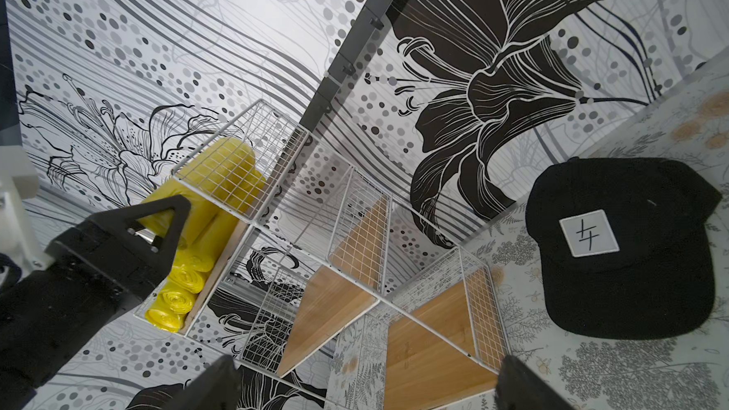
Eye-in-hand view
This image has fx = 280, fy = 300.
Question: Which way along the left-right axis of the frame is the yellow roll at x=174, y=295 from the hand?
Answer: left

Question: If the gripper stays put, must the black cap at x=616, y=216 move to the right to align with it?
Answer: no

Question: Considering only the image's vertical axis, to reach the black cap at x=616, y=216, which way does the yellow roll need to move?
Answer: up

